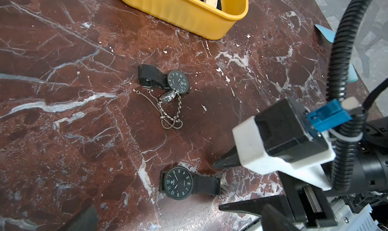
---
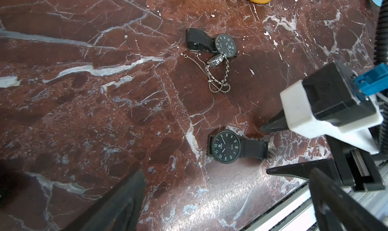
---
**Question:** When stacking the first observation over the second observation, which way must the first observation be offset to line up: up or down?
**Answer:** up

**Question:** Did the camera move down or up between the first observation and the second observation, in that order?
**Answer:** down

